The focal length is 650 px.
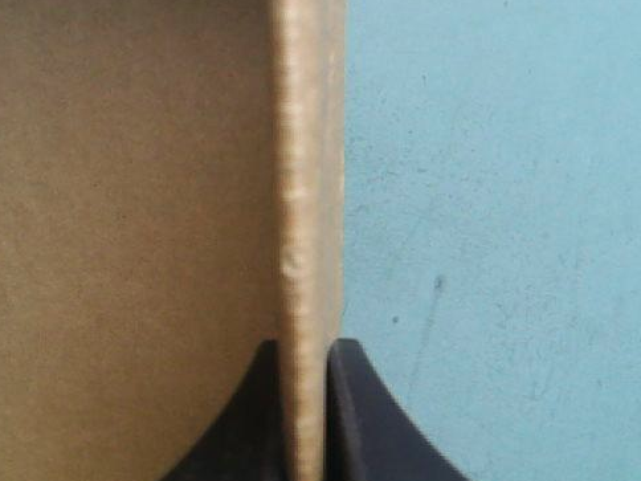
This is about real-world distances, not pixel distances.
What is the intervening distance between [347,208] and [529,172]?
0.125 meters

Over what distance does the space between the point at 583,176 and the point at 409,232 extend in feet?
0.406

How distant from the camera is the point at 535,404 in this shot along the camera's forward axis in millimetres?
404

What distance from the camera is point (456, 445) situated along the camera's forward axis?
1.301 ft

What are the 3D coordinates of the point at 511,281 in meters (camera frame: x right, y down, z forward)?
(0.122, 0.026, 0.423)

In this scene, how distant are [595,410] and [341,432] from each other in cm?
36.4

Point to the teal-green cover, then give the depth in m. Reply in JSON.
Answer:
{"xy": [541, 194], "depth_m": 0.438}

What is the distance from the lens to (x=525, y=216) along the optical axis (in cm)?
43.3

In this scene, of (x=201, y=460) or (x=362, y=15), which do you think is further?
(x=362, y=15)

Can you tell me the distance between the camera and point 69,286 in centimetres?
16.8

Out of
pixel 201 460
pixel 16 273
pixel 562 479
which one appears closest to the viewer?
pixel 201 460

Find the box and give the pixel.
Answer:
(78, 194)

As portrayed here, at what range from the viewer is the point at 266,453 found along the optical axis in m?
0.082

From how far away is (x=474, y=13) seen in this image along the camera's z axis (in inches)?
18.37

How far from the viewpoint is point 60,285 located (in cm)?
16.8

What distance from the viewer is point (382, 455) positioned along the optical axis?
0.082 m

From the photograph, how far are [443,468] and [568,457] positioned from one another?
358 mm

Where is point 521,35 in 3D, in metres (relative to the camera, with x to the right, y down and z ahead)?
(0.142, -0.145, 0.465)

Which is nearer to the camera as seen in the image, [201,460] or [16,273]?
[201,460]
